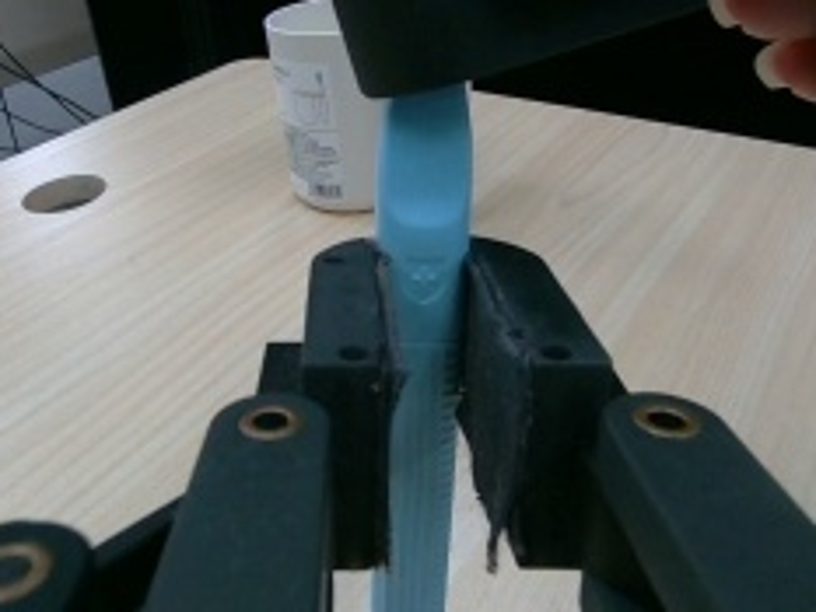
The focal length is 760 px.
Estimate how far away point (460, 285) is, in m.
0.093
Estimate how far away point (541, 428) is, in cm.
6.8
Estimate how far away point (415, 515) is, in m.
0.100
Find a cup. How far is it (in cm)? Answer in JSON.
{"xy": [330, 117], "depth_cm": 37.2}
